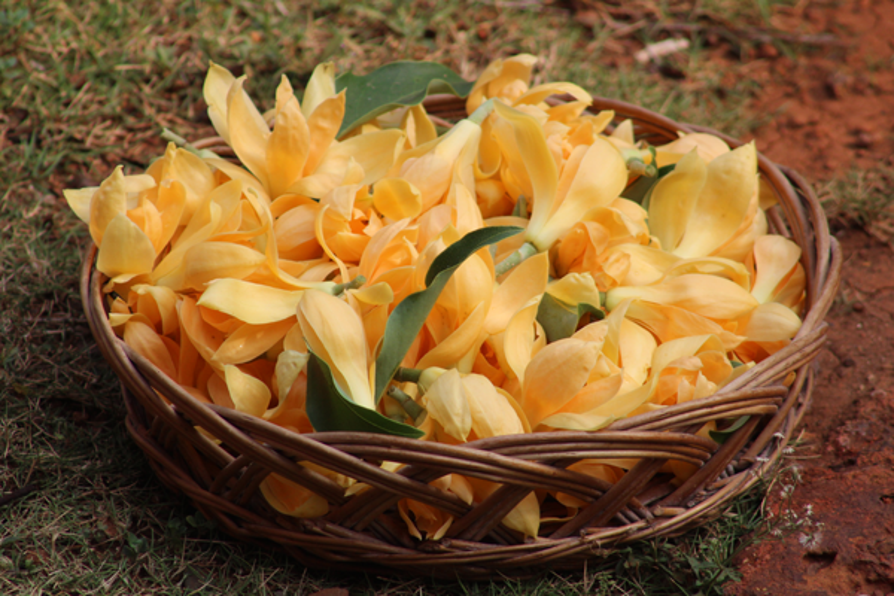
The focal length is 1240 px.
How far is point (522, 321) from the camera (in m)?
0.402
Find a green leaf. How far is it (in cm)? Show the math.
Position in the image: (426, 300)
Edges: (309, 382), (493, 227)
Size in the image = sqrt((493 - 309)^2 + (382 - 227)^2) = 241 px
Real size ≈ 7.5 cm
Depth = focal length * real size / size in the image = 1240 * 7.5 / 241 = 38.6 cm
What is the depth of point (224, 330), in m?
0.412
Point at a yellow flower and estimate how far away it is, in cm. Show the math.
Position in the image: (294, 136)
Edges: (209, 111), (391, 166)
Size in the image = sqrt((391 - 209)^2 + (166 - 111)^2) = 190 px
Real size ≈ 6.9 cm
Depth = focal length * real size / size in the image = 1240 * 6.9 / 190 = 45.0 cm
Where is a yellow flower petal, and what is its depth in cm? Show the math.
Position in the image: (692, 295)
Edges: (610, 291), (756, 300)
Size in the image = sqrt((756 - 610)^2 + (300 - 291)^2) = 146 px
Real size ≈ 5.1 cm
Depth = focal length * real size / size in the image = 1240 * 5.1 / 146 = 43.3 cm
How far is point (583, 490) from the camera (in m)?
0.395
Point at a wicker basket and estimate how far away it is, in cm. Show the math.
Position in the image: (492, 461)
Edges: (170, 484), (808, 389)
Size in the image = sqrt((808 - 170)^2 + (484 - 389)^2) = 645 px
Real size ≈ 20.9 cm
Depth = focal length * real size / size in the image = 1240 * 20.9 / 645 = 40.2 cm
